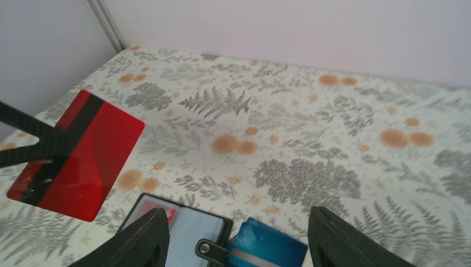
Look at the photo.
To place the holder at [189, 229] at the blue card, the robot would have to move it horizontally to the right in the image.
Gripper direction (vertical, image) to get closer to the holder at [189, 229]: down.
